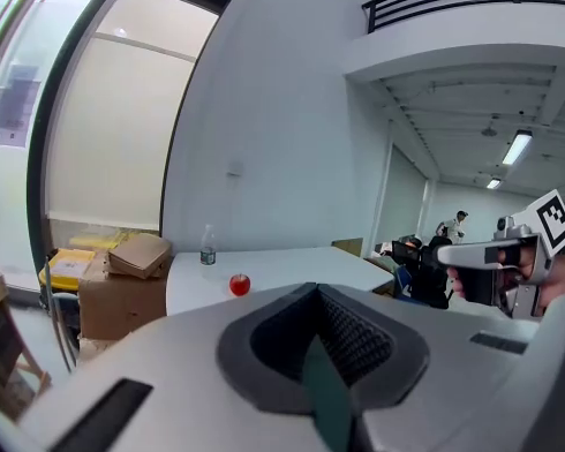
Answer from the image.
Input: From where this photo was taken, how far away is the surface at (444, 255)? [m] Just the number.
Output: 0.147
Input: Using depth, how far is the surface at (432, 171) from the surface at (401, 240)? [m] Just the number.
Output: 2.359
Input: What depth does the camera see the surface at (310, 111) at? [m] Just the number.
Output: 1.161
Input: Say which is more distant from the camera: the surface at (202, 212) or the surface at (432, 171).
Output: surface at (432, 171)
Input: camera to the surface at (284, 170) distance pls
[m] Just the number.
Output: 1.196
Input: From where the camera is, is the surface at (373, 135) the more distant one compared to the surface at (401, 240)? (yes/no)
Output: no
